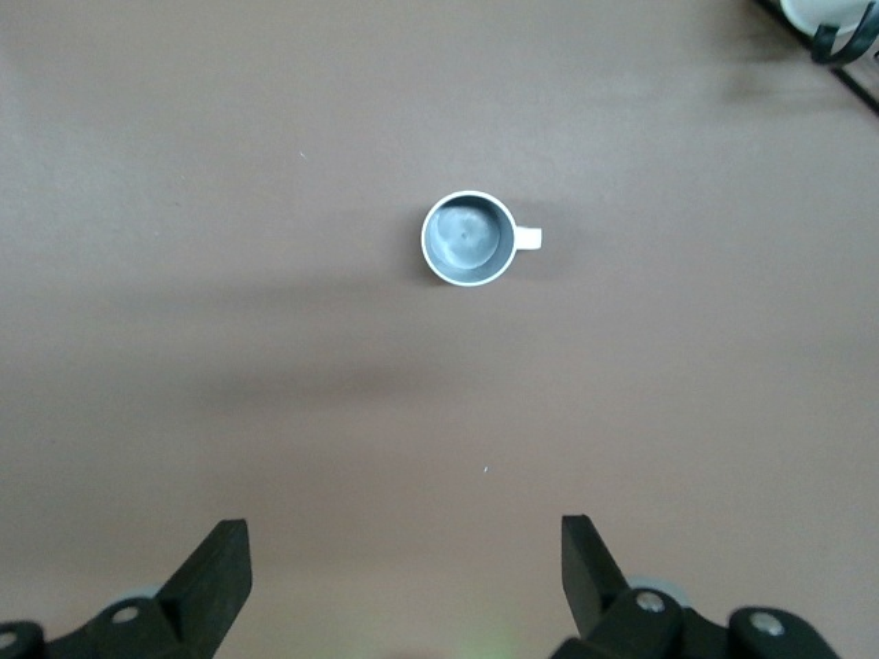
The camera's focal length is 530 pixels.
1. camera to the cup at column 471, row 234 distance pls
54.1 cm
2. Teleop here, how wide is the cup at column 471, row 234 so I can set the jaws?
9.6 cm
